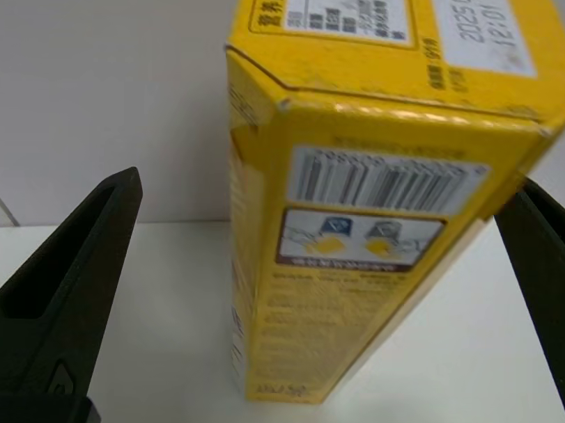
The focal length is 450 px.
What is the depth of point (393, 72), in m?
0.07
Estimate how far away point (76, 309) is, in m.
0.08
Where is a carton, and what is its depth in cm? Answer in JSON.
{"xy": [382, 93], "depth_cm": 6.5}
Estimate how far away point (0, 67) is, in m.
0.19
